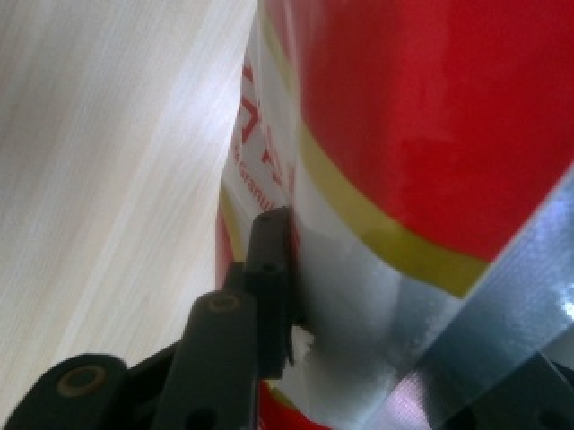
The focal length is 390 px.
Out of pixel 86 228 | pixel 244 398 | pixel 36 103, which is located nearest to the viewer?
pixel 244 398

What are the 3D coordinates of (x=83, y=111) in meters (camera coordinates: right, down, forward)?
(-0.102, -0.052, 0.194)

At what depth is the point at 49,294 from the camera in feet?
0.74

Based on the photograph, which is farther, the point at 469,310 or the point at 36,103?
the point at 36,103

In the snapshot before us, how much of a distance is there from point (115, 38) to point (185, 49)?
50 mm

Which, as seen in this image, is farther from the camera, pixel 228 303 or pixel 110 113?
pixel 110 113

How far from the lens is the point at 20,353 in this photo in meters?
0.23

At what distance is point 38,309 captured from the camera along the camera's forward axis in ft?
0.74

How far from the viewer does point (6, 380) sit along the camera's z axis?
0.23 metres

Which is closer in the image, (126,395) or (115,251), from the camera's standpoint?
(126,395)

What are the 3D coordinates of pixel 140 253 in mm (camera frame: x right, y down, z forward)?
(-106, 28, 281)

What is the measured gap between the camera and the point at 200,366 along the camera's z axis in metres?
0.06

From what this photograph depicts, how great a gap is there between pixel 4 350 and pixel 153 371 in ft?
0.68

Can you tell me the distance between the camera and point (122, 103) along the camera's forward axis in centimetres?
21.1

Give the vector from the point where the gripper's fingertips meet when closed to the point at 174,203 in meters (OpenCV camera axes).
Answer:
(-0.092, -0.015, 0.177)

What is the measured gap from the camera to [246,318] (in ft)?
0.22

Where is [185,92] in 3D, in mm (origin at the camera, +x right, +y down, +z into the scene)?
(-65, -79, 249)

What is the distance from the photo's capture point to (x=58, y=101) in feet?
0.59

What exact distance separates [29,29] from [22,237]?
99 millimetres

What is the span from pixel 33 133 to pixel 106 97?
0.04m

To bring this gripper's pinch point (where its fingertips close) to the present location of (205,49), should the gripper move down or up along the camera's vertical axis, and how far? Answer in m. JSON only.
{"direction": "up", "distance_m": 0.112}

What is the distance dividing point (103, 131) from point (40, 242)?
0.07 metres

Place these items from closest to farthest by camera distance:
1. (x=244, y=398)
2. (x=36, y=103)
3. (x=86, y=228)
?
(x=244, y=398), (x=36, y=103), (x=86, y=228)

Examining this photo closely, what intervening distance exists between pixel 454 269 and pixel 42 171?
19.9cm

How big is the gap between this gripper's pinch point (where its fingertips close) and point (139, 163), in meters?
0.17

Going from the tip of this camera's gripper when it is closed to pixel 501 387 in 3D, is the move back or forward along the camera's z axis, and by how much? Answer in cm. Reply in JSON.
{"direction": "back", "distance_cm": 5.5}

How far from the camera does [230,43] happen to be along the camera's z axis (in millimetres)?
265
